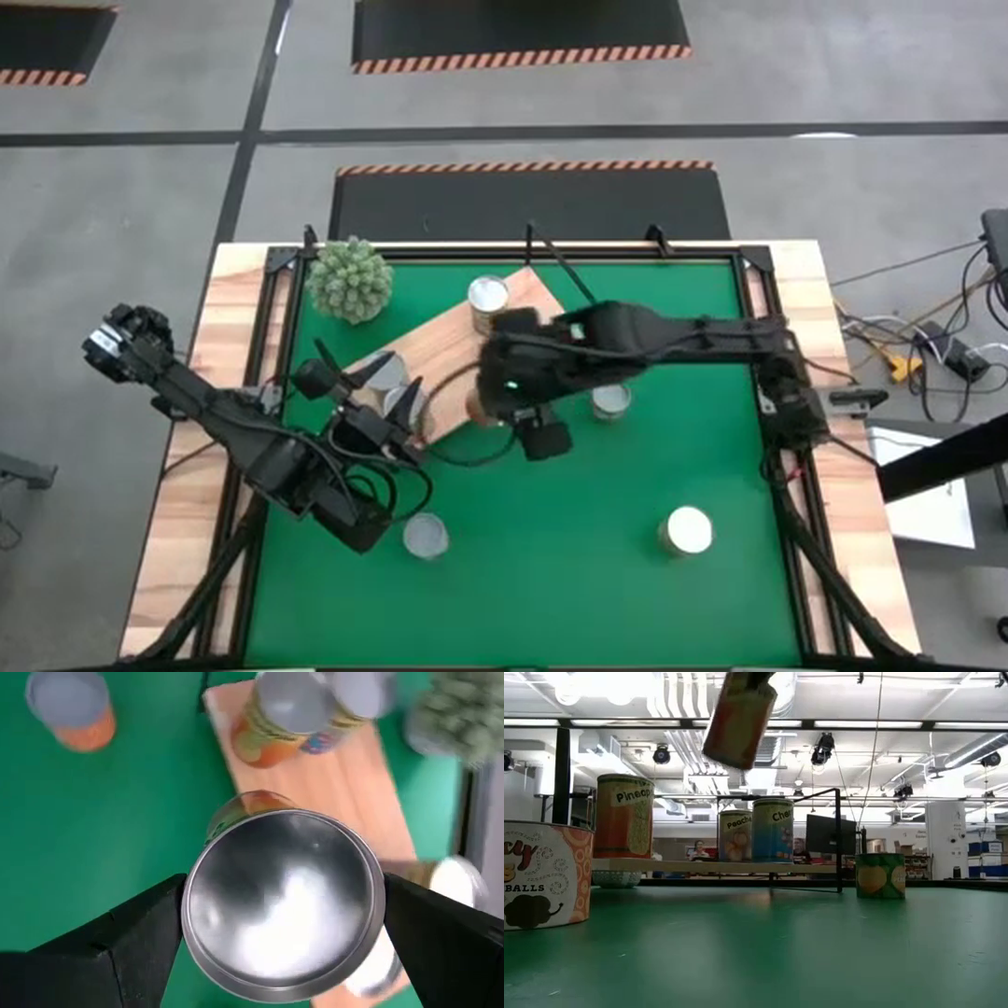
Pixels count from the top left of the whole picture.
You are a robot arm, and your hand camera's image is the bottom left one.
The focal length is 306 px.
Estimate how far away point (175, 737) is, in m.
0.35
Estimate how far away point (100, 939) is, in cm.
6.3
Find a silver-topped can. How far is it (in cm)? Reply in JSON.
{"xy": [283, 904], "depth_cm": 10.4}
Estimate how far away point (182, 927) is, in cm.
9.6
